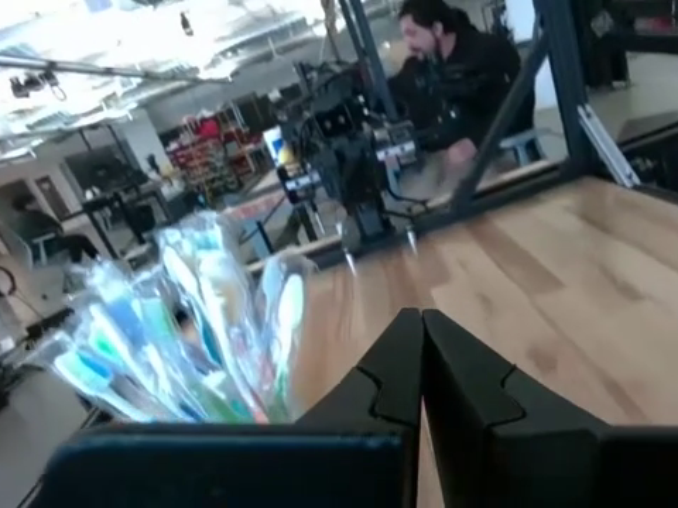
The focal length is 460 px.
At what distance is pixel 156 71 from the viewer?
401.2cm

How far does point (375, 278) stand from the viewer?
0.61m

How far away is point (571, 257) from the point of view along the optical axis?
18.15 inches

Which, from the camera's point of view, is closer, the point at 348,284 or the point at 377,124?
the point at 377,124

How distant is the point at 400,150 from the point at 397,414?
0.54 metres

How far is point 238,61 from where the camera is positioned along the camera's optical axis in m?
4.00

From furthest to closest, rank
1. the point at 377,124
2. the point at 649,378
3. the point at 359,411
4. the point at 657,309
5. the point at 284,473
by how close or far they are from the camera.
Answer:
the point at 377,124, the point at 657,309, the point at 649,378, the point at 359,411, the point at 284,473

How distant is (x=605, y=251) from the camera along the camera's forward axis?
0.45m

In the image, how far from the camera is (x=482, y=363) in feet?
0.24

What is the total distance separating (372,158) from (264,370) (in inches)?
14.03

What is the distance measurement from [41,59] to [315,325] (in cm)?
445.8

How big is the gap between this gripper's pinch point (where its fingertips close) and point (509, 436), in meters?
0.06

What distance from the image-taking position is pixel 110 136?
4.13 meters

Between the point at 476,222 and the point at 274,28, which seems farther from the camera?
the point at 274,28

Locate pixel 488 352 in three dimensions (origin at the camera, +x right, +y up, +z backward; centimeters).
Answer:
(2.6, -1.7, -7.9)

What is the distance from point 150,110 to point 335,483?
4.56 meters

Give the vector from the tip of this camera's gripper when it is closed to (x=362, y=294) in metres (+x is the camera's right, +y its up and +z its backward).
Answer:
(0.011, -0.031, -0.475)

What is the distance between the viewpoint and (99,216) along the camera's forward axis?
4101 mm

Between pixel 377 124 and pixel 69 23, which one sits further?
pixel 69 23

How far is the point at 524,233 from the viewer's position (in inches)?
22.03

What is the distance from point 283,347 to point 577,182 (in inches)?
21.90

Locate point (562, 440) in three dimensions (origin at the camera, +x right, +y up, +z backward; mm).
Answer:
(20, -17, -40)

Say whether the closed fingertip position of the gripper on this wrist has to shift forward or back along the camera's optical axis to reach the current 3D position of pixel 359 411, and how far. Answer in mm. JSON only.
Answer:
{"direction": "back", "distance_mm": 47}

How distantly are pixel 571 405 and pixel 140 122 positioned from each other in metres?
4.58

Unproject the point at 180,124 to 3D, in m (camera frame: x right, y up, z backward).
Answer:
(-1.381, 1.130, -4.131)

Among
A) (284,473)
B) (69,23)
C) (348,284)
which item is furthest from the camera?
(69,23)

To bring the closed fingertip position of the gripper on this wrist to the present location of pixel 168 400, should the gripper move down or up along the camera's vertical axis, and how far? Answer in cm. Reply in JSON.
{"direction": "down", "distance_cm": 6.3}
